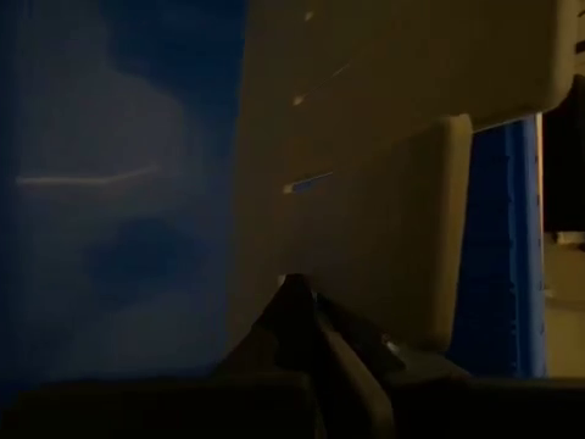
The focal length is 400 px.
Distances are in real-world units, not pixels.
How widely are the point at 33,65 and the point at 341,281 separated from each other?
350 millimetres

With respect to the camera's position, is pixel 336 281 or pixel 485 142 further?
pixel 485 142

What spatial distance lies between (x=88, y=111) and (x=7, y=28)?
0.084 metres

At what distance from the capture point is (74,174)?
0.333 metres

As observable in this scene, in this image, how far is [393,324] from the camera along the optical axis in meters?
0.076

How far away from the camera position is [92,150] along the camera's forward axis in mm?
342

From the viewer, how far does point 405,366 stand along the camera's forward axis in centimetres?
6.0

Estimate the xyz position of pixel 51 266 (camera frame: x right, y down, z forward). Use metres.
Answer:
(-0.199, 0.039, 0.317)

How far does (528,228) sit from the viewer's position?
31.4 cm

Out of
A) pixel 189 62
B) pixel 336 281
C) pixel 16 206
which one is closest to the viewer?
pixel 336 281

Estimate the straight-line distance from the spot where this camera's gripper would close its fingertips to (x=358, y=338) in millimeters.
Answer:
41

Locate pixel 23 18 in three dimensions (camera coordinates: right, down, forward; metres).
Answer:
(-0.222, -0.166, 0.315)

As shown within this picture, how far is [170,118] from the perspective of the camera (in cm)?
37.8

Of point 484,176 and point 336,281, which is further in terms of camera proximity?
point 484,176

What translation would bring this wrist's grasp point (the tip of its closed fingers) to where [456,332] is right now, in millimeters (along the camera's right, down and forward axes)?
(143, 84, 255)

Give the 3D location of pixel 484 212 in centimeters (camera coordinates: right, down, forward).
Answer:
(16.2, -0.6, 33.9)

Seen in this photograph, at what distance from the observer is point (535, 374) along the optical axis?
1.009ft

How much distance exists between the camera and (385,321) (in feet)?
0.254

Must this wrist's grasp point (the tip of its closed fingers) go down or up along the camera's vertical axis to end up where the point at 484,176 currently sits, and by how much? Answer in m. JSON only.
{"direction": "up", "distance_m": 0.055}

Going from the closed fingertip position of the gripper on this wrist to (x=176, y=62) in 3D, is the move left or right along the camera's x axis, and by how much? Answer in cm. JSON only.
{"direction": "left", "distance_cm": 12.1}

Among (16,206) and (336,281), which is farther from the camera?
(16,206)

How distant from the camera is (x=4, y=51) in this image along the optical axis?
1.008ft

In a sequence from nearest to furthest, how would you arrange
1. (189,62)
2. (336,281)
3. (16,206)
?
(336,281) → (16,206) → (189,62)

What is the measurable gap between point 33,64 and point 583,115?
1863mm

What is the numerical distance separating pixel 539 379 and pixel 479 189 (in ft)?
1.108

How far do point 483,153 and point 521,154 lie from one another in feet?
0.097

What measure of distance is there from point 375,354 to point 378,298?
20mm
